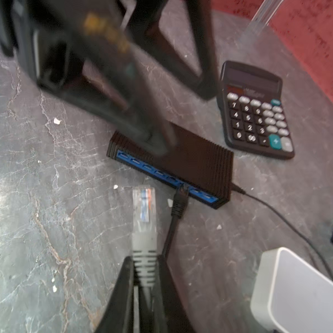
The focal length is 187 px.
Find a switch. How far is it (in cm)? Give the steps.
Position in the image: (203, 164)
Endpoints: (163, 183), (189, 130)
Apparent span = √((189 − 163)² + (183 − 130)²) = 59 px
True span ≈ 7.0 cm
Distance = focal length × true span ÷ apparent span = 187 × 7.0 ÷ 59 = 22.2 cm
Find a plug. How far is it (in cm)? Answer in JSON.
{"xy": [144, 219], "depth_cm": 9.3}
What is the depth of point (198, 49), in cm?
10.7
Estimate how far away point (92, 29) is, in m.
0.062
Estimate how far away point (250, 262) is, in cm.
19.9
